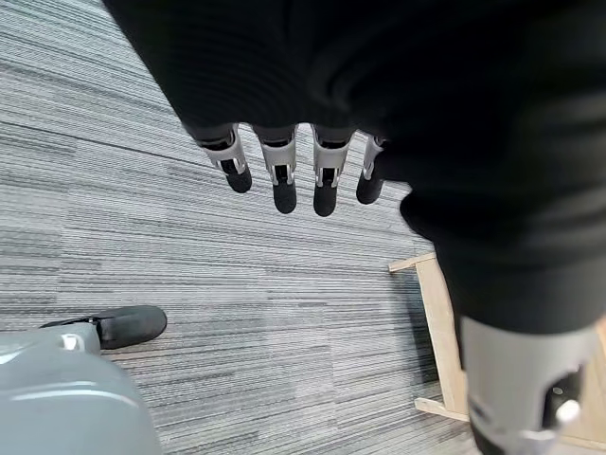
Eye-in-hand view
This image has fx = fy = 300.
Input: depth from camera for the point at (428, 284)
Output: 81 cm.
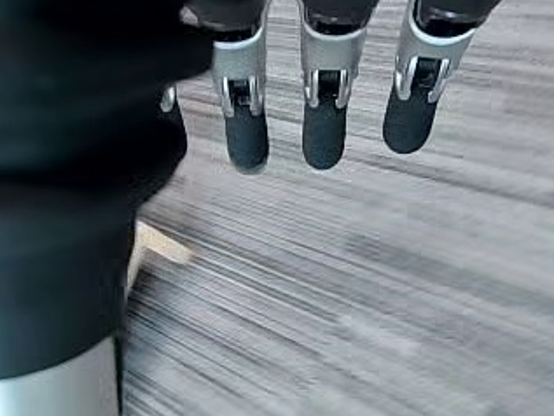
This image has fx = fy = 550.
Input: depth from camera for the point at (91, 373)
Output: 7 cm.
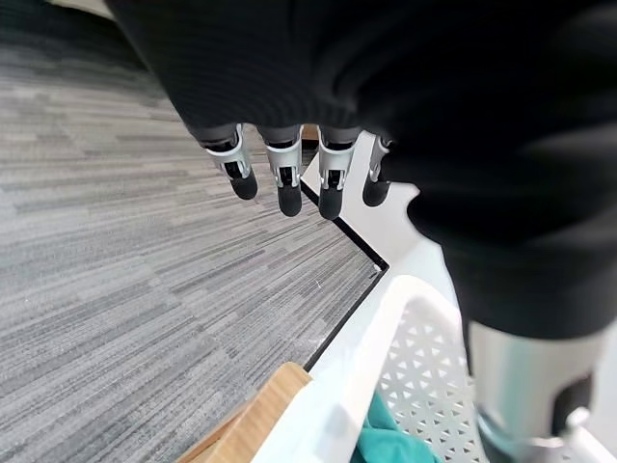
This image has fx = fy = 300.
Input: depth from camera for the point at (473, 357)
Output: 7 cm.
